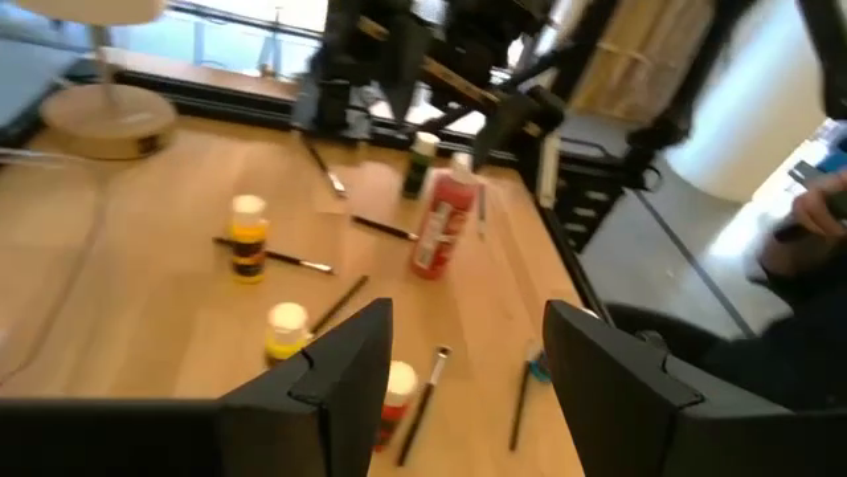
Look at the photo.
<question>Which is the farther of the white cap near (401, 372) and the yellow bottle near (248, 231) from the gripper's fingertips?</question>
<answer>The yellow bottle</answer>
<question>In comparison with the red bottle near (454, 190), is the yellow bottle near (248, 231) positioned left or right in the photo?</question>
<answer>Left</answer>
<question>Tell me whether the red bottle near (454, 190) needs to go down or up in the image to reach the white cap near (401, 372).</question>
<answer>Down</answer>
